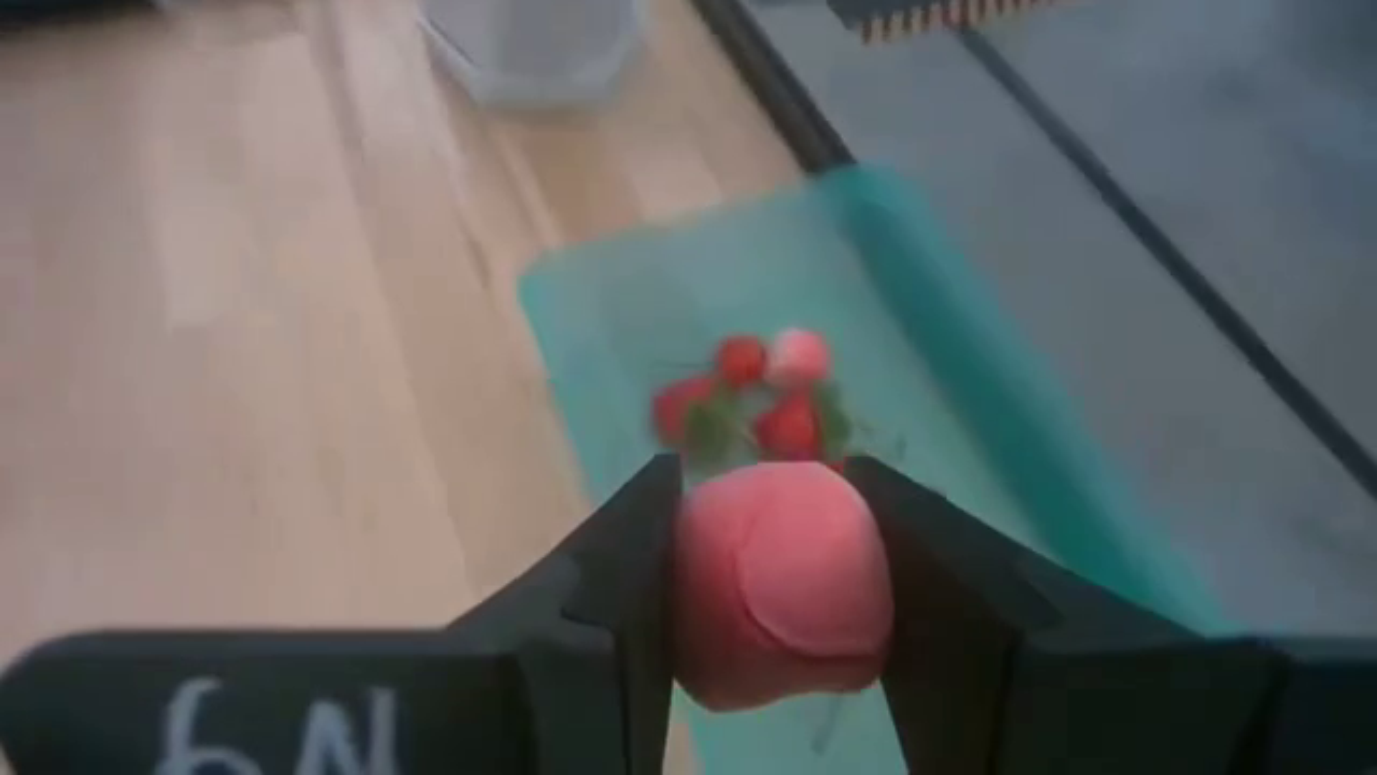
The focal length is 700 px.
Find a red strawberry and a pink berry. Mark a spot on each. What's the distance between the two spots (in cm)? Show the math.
Red strawberry: pixel (691, 390), depth ≈ 31.0 cm
Pink berry: pixel (801, 356), depth ≈ 32.2 cm
Difference in the image plane ≈ 5.3 cm
Depth difference = 32.2 - 31.0 = 1.2 cm
Distance = sqrt(difference in the image plane^2 + depth difference^2) = sqrt(5.3^2 + 1.2^2) = 5.4 cm
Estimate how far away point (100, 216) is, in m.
0.344
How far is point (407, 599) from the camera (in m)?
0.280
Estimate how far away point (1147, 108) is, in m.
1.643
